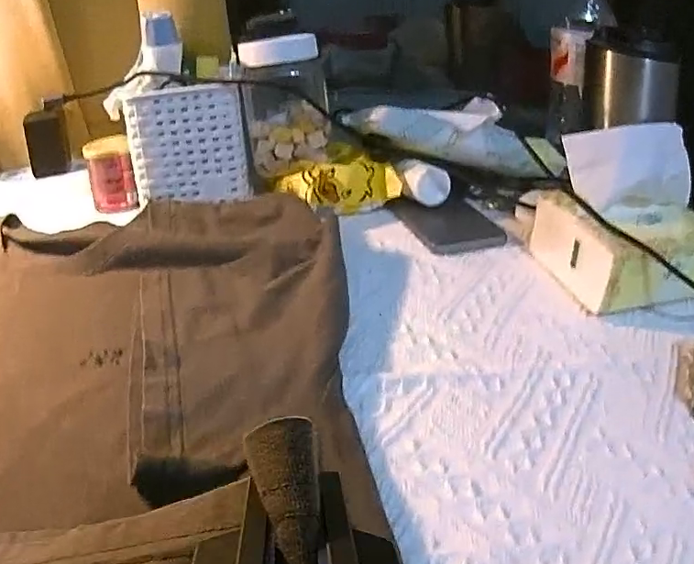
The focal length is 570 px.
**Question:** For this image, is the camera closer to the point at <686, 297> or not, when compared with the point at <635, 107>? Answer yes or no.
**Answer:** yes

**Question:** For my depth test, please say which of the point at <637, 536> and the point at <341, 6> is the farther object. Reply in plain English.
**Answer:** Of the point at <637, 536> and the point at <341, 6>, the camera is farther from the point at <341, 6>.

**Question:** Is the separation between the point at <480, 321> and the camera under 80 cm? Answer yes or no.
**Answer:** yes

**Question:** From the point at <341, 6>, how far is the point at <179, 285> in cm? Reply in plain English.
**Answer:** The distance from the point at <341, 6> to the point at <179, 285> is 50.7 cm.

